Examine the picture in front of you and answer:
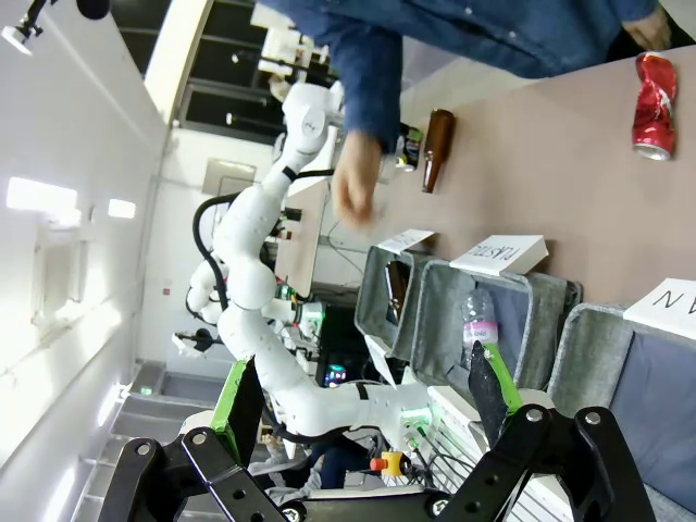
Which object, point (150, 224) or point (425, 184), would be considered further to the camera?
point (150, 224)

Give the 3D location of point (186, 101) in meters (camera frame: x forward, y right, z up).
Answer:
(5.022, -2.326, 2.390)

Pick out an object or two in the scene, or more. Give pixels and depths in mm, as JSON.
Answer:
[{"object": "red can", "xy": [655, 91], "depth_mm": 325}]

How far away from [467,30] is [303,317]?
178.4 cm

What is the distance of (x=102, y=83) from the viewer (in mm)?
2574

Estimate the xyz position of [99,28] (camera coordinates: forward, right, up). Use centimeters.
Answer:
(216.6, -188.1, 180.8)

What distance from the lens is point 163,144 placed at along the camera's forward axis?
496.6 cm

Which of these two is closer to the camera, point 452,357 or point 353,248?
point 452,357

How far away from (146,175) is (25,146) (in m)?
2.926

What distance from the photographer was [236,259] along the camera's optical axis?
2.821 ft

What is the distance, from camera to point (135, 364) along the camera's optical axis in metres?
4.776

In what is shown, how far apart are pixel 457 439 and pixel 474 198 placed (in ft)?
1.872

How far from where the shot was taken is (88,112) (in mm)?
2466

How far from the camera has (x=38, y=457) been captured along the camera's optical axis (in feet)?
6.283

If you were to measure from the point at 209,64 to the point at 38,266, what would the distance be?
419.4 cm

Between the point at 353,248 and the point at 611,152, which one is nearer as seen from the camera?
the point at 611,152

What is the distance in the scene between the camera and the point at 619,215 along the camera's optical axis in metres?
0.422

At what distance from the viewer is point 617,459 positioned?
7.4 cm
